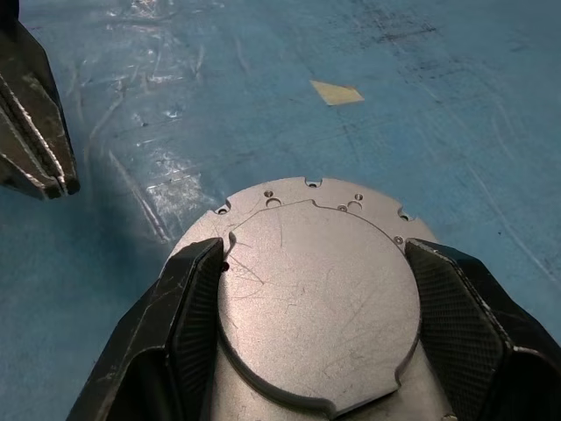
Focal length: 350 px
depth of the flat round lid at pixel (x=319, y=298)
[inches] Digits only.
3

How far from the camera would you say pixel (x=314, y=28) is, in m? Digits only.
0.26

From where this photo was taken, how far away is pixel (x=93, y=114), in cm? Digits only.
20

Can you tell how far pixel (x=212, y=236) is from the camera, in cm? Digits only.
11

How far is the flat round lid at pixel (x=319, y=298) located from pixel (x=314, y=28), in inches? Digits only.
9

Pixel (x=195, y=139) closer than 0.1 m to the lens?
No.

